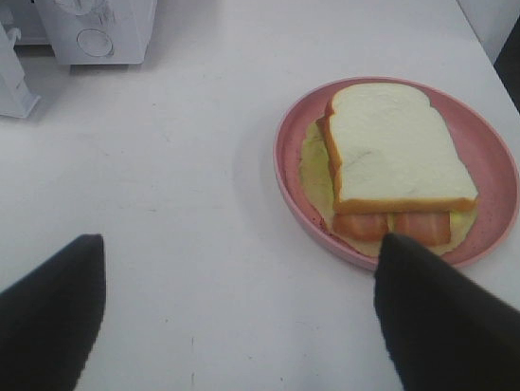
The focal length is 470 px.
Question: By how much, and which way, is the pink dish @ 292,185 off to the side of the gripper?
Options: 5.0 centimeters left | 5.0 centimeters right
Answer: 5.0 centimeters right

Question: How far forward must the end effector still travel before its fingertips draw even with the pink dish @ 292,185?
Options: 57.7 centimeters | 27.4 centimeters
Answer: 27.4 centimeters

